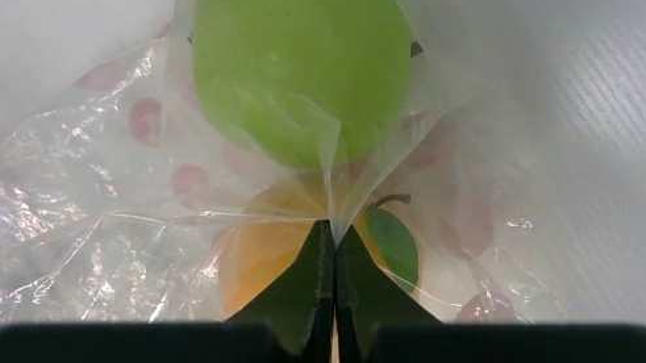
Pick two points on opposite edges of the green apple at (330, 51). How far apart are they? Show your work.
True size: about 6.9 cm
Endpoints: (194, 51), (409, 51)
Size in the image = 409 - 194 = 215 px
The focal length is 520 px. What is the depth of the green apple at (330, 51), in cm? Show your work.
Distance from the camera = focal length * true size / size in the image = 520 * 6.9 / 215 = 16.7 cm
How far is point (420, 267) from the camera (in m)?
0.223
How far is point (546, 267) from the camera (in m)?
0.215
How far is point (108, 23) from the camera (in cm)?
26.1
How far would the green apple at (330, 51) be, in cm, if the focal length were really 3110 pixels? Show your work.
Distance from the camera = focal length * true size / size in the image = 3110 * 6.9 / 215 = 99.8 cm
